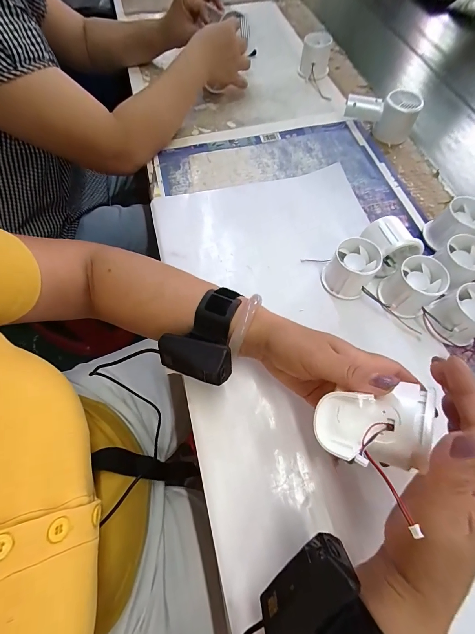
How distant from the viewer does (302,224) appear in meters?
0.416

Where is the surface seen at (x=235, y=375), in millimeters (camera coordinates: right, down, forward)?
(-2, 61, 306)

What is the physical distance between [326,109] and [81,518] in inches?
25.81

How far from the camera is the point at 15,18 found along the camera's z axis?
31.5cm

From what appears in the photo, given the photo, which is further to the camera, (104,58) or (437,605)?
(104,58)

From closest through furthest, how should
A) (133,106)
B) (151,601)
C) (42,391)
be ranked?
(42,391) → (151,601) → (133,106)

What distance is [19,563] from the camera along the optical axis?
16.5cm

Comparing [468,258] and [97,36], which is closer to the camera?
[468,258]

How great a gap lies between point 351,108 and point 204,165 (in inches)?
10.05

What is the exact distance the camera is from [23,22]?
0.320 metres

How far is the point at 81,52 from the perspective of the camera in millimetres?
565

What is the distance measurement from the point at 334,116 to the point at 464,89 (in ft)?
2.729

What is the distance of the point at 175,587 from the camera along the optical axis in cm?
35.5

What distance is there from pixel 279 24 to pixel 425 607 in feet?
3.089

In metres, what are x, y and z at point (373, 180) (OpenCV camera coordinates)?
(0.209, -0.210, 0.450)

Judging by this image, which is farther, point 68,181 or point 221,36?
point 68,181

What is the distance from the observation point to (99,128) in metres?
0.387

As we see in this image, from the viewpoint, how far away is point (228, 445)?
0.960 ft

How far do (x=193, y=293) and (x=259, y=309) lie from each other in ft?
0.222

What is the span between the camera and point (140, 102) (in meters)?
0.410

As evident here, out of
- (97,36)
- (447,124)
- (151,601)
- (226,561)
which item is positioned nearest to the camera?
(226,561)

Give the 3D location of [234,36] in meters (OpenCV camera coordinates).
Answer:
(-0.004, -0.451, 0.473)

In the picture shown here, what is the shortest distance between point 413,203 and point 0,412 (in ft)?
1.755
